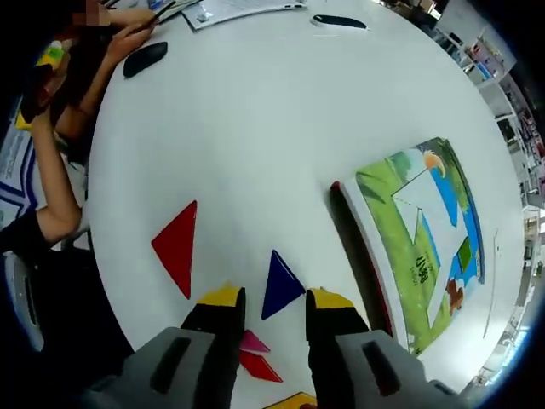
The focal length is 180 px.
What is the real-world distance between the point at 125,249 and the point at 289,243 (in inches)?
6.43

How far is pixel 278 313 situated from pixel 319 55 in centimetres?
29.5

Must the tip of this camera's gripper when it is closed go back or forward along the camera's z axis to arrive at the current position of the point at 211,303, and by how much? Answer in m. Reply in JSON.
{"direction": "back", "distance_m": 0.051}

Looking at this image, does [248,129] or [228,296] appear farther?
[248,129]

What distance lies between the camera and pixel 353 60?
0.17 metres

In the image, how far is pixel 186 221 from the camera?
137mm

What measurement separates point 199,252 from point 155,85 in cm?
23.7

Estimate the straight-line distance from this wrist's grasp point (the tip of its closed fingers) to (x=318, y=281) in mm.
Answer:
23

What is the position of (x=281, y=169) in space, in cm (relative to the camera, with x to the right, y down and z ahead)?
(0.5, -3.0, 14.4)

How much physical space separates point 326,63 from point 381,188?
17.6cm

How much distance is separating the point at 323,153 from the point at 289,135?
33mm

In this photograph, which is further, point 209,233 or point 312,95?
point 312,95

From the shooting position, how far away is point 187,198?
0.14 meters

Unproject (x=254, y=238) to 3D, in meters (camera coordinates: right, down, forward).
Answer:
(-0.016, 0.025, 0.134)

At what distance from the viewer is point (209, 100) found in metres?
0.16

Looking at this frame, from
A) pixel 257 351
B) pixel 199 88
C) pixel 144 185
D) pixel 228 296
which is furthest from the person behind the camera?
pixel 199 88

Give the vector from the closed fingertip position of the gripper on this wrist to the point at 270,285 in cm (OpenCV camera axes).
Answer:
(-1.5, 0.6, 0.1)

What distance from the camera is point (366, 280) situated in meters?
0.13

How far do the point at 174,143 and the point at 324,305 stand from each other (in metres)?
0.18

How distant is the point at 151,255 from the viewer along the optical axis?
0.431ft

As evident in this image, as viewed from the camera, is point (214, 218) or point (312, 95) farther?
point (312, 95)

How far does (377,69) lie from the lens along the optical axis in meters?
0.17

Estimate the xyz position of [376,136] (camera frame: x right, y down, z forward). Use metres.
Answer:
(0.102, -0.069, 0.150)

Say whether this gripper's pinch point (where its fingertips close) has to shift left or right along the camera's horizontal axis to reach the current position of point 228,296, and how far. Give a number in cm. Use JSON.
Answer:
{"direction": "left", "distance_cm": 3.5}

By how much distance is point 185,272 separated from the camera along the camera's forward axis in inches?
5.09

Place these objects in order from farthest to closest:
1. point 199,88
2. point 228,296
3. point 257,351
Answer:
point 199,88 > point 257,351 > point 228,296

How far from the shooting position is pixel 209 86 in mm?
163
